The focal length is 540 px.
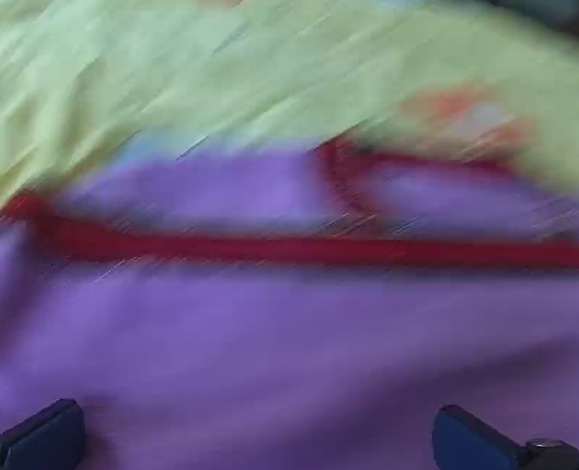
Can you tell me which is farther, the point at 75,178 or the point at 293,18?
the point at 293,18

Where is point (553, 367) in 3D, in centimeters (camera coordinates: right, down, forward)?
(10.6, 5.0, 19.1)

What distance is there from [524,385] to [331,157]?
0.141 m

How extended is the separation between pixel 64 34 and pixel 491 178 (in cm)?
30.6

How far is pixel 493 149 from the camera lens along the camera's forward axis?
32.4cm

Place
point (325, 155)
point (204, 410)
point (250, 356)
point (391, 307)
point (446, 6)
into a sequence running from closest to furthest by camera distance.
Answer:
point (204, 410), point (250, 356), point (391, 307), point (325, 155), point (446, 6)

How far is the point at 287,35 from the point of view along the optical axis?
0.412m

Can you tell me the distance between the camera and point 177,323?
0.174 metres

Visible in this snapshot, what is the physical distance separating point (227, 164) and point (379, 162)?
7.9cm

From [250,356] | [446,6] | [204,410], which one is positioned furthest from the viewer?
[446,6]

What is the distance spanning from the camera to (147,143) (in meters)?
0.260

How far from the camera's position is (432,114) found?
0.348 metres

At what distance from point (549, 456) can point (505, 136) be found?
0.306 metres

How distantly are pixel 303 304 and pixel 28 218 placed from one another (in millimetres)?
107

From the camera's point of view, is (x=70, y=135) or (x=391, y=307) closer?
(x=391, y=307)

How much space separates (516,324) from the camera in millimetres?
205

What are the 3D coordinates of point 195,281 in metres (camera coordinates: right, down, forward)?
(-0.033, 0.017, 0.188)

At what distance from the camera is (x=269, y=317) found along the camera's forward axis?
0.185m

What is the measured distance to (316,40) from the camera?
41.5 cm

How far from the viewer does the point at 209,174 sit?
0.787ft

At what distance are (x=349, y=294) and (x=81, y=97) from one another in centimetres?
19.2

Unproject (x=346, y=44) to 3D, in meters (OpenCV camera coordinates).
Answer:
(0.048, -0.158, 0.423)

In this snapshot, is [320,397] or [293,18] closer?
[320,397]
